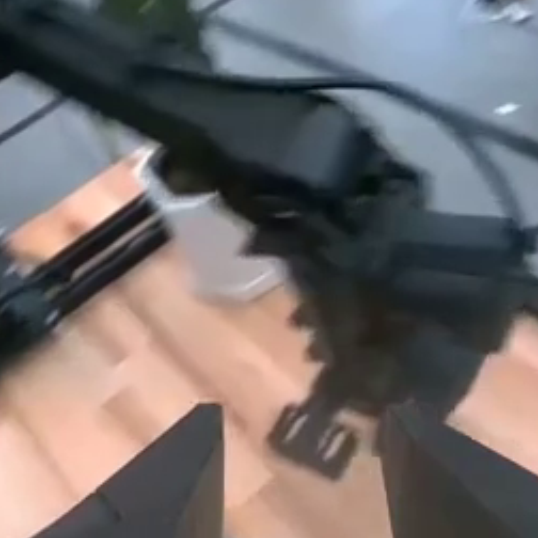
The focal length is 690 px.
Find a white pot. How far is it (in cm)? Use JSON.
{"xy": [233, 276], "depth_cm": 66.6}
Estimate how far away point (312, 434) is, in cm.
44.4
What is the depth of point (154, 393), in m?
0.65
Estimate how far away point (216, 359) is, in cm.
65.3
